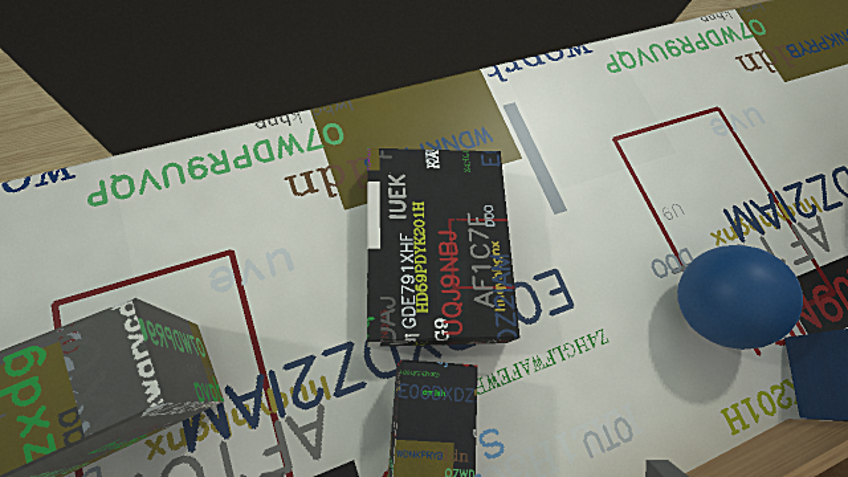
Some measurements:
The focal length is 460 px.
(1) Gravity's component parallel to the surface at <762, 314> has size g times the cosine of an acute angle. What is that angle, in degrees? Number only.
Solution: 54
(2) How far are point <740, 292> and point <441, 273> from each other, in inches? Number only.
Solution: 4.4
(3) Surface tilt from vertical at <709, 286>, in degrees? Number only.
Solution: 26
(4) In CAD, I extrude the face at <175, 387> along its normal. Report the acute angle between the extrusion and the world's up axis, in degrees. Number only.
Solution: 90
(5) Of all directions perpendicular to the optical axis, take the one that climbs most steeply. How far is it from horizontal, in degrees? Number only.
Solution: 20
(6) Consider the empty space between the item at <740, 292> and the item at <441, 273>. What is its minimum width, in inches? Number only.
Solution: 2.8
